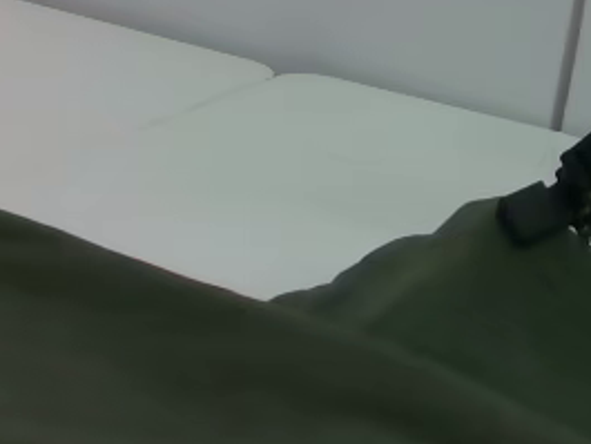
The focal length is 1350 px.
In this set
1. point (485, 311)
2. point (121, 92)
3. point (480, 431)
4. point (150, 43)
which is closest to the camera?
point (480, 431)

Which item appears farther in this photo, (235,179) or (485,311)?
(235,179)

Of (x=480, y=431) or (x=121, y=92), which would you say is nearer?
(x=480, y=431)

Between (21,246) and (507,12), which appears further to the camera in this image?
(507,12)

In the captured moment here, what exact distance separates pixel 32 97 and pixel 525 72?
0.299m

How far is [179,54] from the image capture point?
897mm

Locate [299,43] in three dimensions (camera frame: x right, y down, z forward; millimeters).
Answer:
(3, -119, 904)

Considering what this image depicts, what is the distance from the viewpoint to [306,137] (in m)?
0.761

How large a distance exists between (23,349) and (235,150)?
267mm

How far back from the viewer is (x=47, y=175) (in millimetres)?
653

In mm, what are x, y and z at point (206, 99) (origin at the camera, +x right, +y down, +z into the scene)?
(-53, -73, 808)

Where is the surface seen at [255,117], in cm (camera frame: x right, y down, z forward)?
(-2.3, -6.1, 78.6)

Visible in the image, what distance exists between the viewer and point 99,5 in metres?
0.965

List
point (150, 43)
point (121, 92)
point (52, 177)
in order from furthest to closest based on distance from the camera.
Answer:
point (150, 43) > point (121, 92) > point (52, 177)

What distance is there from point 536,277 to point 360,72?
1.268ft

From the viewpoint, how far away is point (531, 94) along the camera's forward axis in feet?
2.764

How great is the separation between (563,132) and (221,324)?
40.3cm

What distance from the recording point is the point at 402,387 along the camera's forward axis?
0.469m

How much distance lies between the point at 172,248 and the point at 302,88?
29.0 cm

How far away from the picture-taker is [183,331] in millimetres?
493

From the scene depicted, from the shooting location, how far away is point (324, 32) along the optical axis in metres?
0.894

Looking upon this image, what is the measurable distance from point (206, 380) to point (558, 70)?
43.6 centimetres

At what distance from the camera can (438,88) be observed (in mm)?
869
